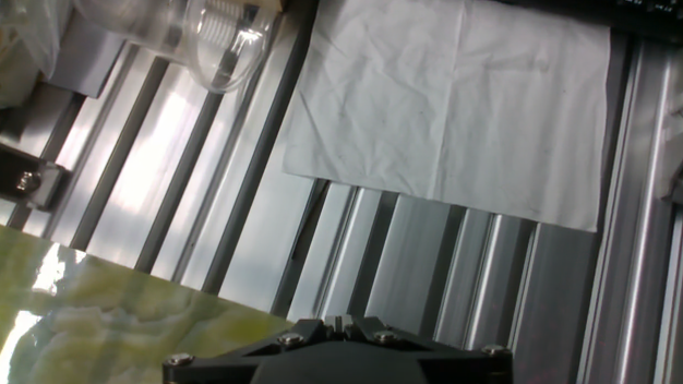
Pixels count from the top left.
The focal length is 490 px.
Along the camera's viewing axis, pixel <188, 313> is 26.8 cm out.
The distance between the camera and pixel <203, 129> comes out to 29.8 cm.
Pixel <72, 249> lies at roughly 27.9 cm from the camera.
The real-world distance between pixel <328, 232> and pixel <457, 152> is approximately 9.0 cm.
The z-distance from the camera to pixel <328, 232> is 28.1 cm.
The actual distance between pixel <279, 171> and pixel <188, 313> is close to 9.3 cm.
Looking through the camera, pixel <279, 171> is about 29.0 cm away.
